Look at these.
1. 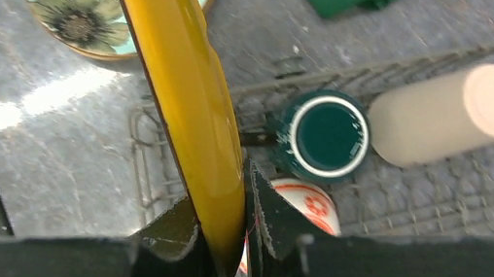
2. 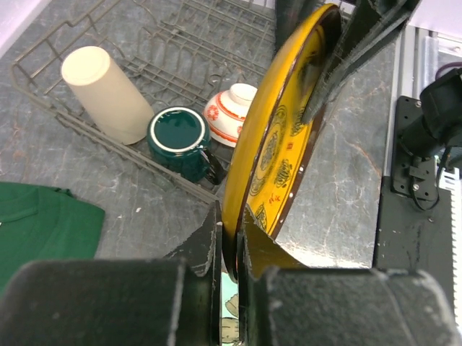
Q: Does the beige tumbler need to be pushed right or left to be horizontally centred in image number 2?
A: right
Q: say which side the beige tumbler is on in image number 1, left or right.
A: right
